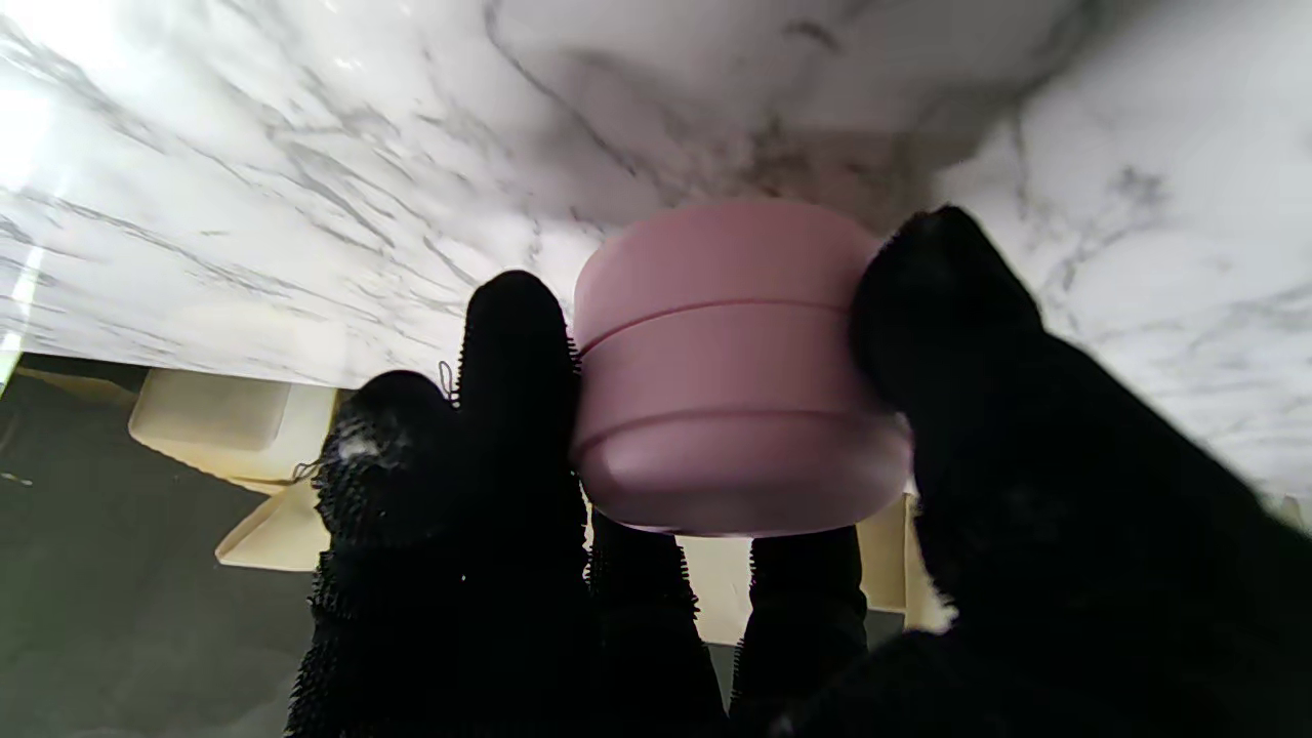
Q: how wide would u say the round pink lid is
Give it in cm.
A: 4.5 centimetres
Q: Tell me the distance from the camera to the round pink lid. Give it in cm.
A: 8.3 centimetres
